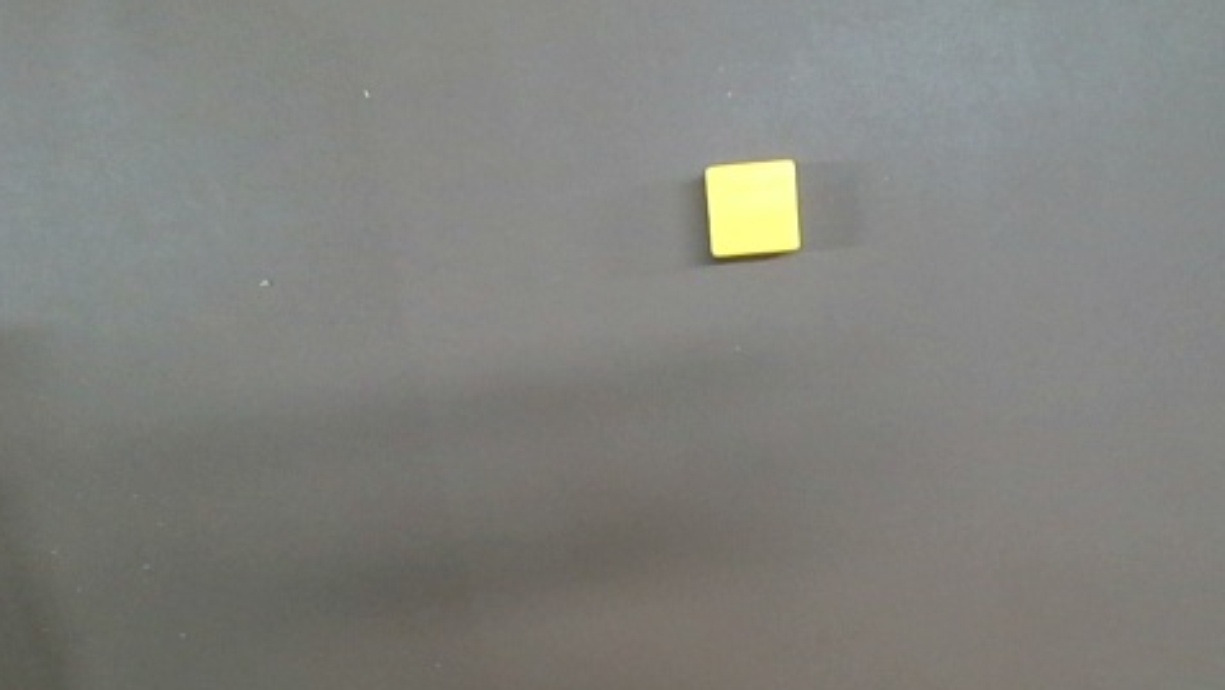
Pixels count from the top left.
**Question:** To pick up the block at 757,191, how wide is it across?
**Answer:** 2.0 inches

